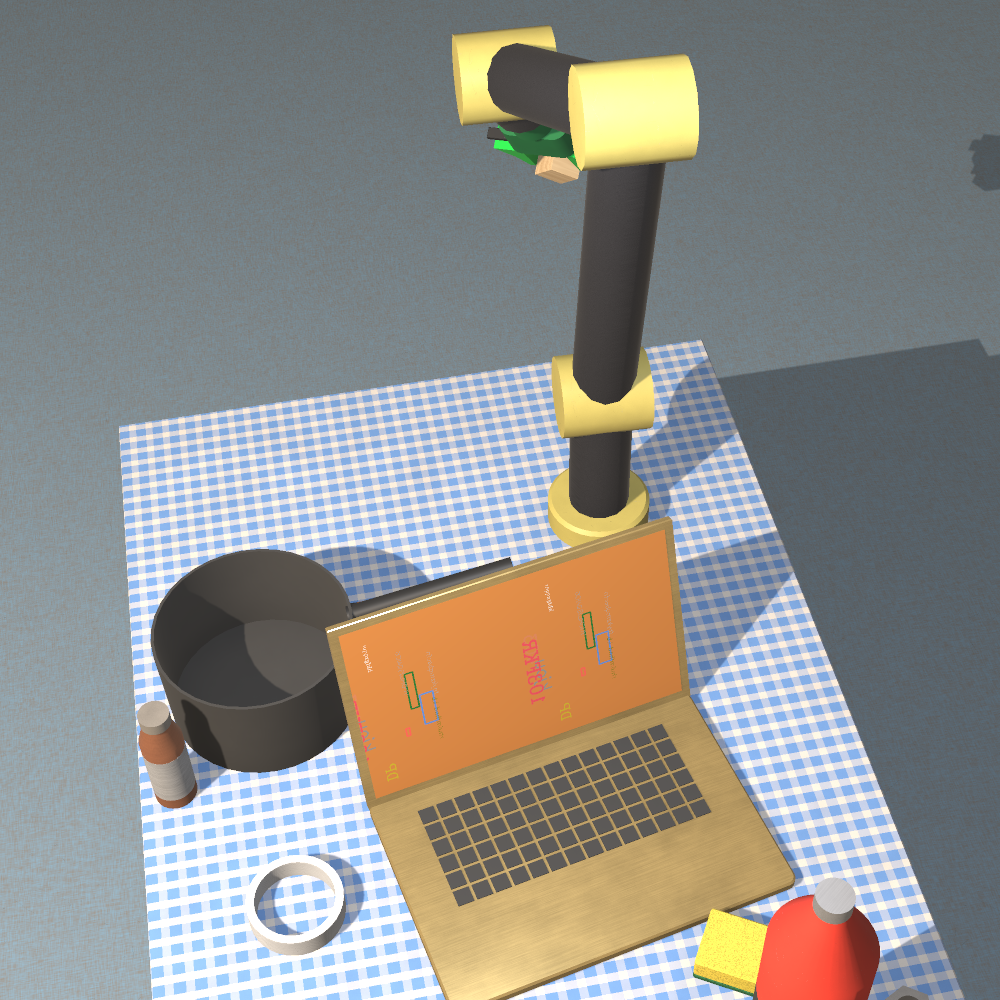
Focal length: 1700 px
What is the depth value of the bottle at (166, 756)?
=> The image puts the bottle at (166, 756) at a depth of 5.3ft.
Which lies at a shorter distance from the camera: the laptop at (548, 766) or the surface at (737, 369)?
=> Between the laptop at (548, 766) and the surface at (737, 369), the one that comes first in depth is the laptop at (548, 766).
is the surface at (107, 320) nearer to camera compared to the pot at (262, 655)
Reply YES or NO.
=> NO
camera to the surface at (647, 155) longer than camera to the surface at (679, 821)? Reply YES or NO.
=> NO
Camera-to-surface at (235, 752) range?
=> Along the camera's viewing axis, the surface at (235, 752) is 5.5ft out.
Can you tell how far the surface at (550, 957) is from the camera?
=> The z-distance from the camera to the surface at (550, 957) is 5.1ft.
